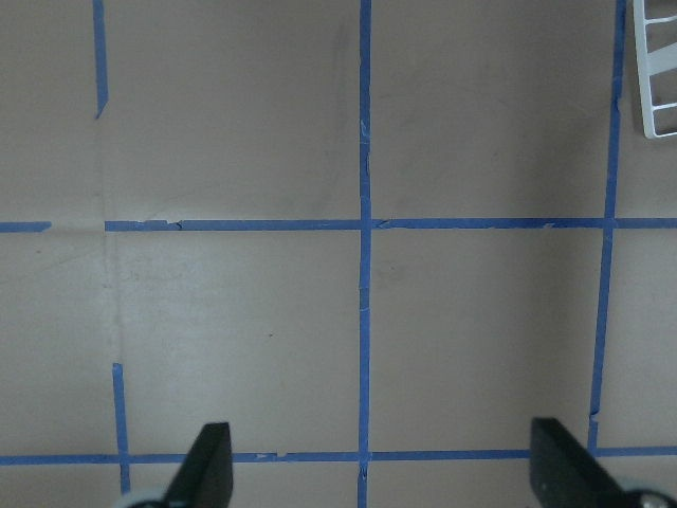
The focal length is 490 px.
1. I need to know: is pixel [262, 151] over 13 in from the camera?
Yes
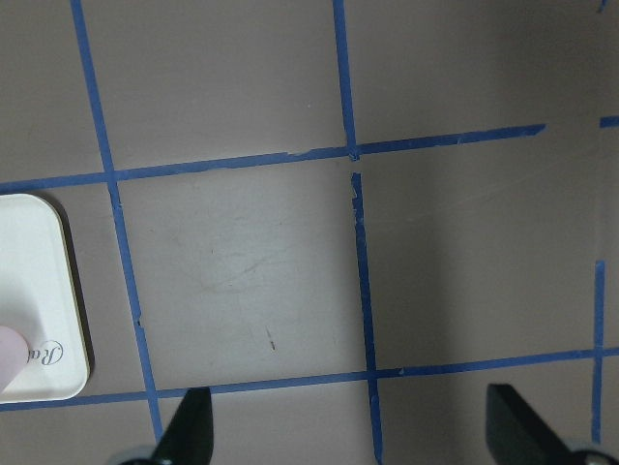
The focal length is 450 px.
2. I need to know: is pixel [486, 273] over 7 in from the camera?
Yes
